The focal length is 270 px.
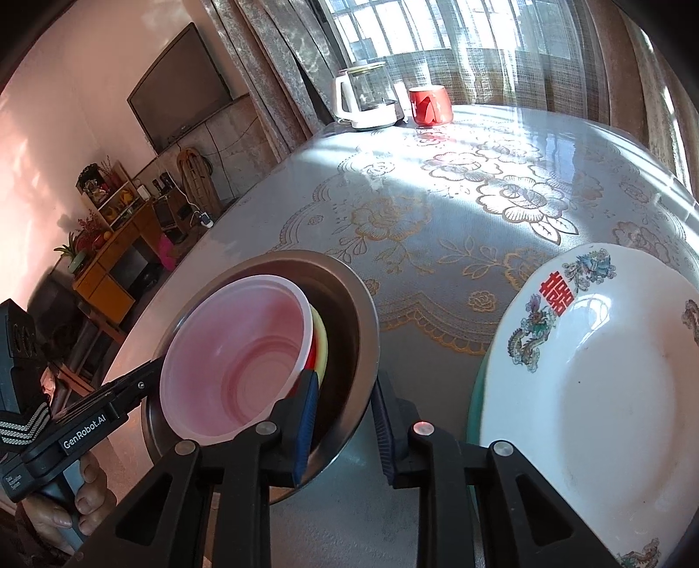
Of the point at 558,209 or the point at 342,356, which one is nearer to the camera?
the point at 342,356

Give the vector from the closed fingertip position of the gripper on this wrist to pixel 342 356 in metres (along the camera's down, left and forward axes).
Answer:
(-0.010, 0.002, 0.009)

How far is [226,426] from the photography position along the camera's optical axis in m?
0.156

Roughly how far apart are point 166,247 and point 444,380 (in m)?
2.602

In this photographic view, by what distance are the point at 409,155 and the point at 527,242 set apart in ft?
0.869

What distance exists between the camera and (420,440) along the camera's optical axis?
0.071m

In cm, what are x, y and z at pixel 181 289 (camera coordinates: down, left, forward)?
(-2.2, 23.1, 33.3)

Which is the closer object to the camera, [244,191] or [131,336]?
[131,336]

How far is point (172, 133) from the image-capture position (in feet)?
4.223

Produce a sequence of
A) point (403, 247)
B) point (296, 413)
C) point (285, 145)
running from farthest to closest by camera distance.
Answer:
point (285, 145) > point (403, 247) > point (296, 413)

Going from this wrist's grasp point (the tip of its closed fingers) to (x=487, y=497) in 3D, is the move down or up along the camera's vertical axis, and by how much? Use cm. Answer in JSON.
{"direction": "down", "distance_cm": 1.9}

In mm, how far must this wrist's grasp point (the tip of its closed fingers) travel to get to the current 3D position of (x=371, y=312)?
35

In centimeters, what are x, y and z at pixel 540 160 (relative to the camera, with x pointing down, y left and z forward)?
(-21.4, -29.0, 27.4)

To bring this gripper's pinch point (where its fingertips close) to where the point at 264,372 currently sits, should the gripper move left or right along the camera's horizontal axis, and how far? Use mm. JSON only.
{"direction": "left", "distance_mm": 59}

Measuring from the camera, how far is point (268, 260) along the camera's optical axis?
0.634ft

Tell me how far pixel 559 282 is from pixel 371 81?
0.618 m

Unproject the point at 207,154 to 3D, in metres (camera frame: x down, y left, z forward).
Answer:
(-0.989, 0.897, 1.395)

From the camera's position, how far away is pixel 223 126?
1.196 meters

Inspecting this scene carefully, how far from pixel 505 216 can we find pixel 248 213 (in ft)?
1.252

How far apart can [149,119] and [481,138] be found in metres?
2.131

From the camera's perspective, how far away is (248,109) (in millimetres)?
1070

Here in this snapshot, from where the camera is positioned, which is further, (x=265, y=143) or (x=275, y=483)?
(x=265, y=143)

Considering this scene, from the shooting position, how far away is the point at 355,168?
0.394 metres

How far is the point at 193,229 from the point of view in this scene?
5.569ft

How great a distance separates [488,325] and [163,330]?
351 mm

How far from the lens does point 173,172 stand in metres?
1.613

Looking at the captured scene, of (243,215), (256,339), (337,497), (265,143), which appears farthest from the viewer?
(265,143)
